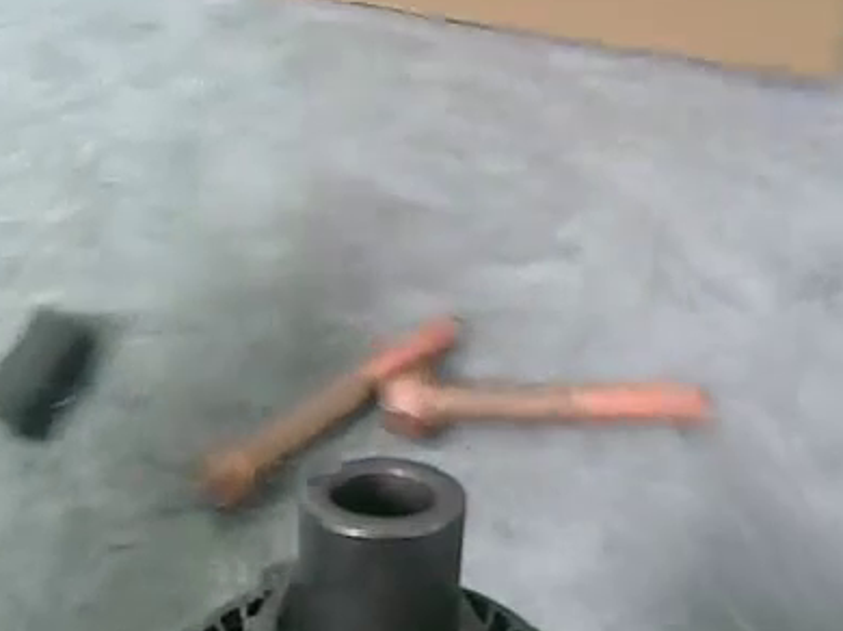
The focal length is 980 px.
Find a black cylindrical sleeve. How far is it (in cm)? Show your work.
Location: (379, 573)
Opposite edges: (291, 616), (457, 628)
Span in pixels = sqrt((457 - 291)^2 + (628 - 616)^2) = 166 px
True span: about 2.0 cm
Distance = focal length * true span / span in pixels = 980 * 2.0 / 166 = 11.8 cm
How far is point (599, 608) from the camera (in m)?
0.219
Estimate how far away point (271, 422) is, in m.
0.252
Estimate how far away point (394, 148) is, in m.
0.278
